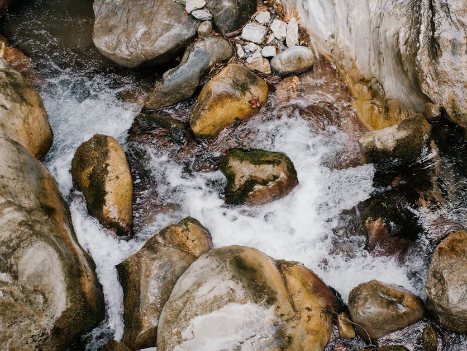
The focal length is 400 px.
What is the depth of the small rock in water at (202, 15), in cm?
685.2
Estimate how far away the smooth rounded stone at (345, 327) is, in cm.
459.8
